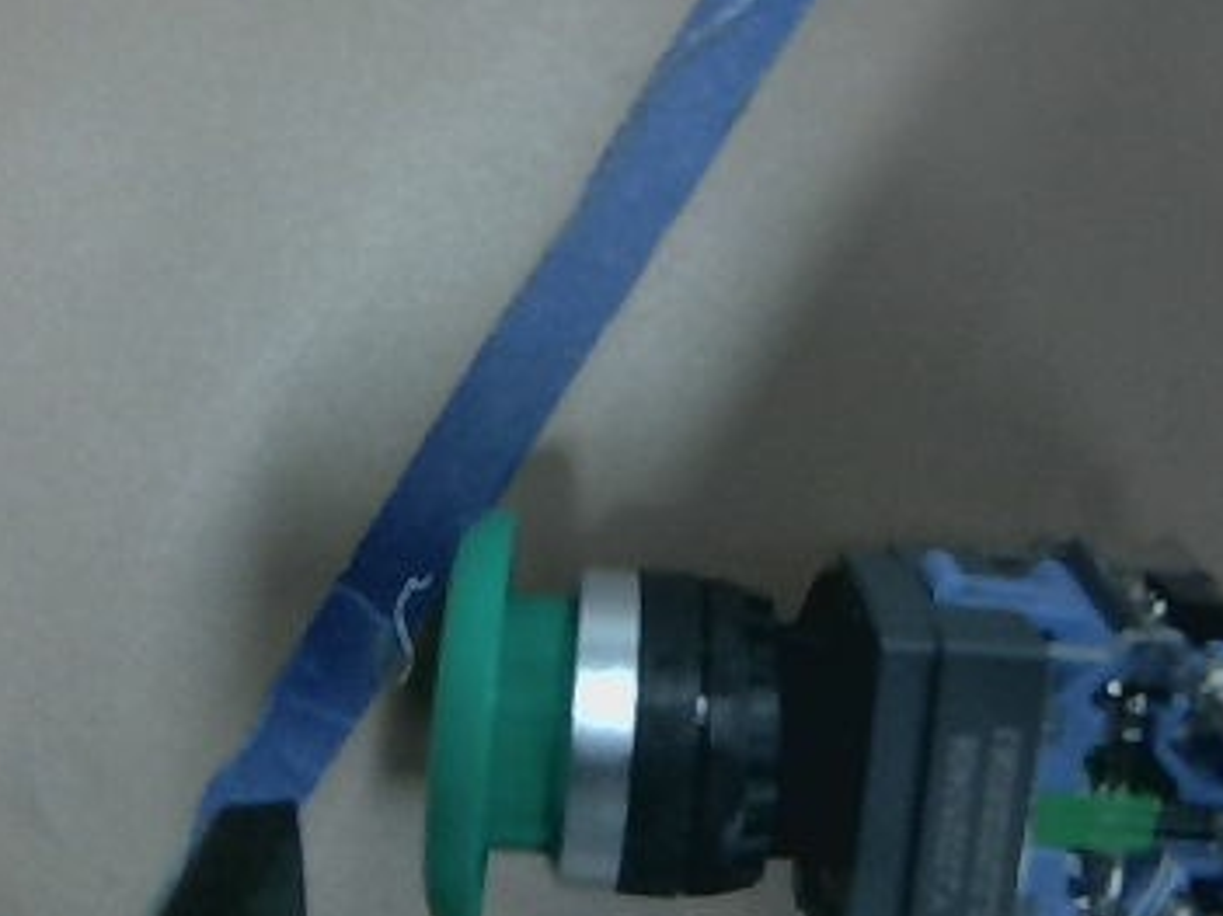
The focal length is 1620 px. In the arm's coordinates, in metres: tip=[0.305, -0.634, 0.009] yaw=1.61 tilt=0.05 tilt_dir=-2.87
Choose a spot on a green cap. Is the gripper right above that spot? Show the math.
Green cap: pixel (513, 646)
Where the gripper would land: (782, 832)
Error right in the image ≈ -0.025 m
Error up in the image ≈ 0.023 m
Image right, in the arm's axes = (cos(yaw), sin(yaw)) = (cos(1.61), sin(1.61)) = (-0.039, 0.999)
Image up, in the arm's axes = (-sin(yaw), cos(yaw)) = (-0.999, -0.039)
Move = error right × image right + error up × image up = -0.025 × (-0.039, 0.999) + 0.023 × (-0.999, -0.039) = (-0.022, -0.026) m
New position = tip + move = (0.305, -0.634) + (-0.022, -0.026) = (0.283, -0.660) m
Length of the move = √((-0.022)² + (-0.026)²) = 0.034 m
Lined up (within 0.02 m)? 0.034 ≥ 0.02, so no
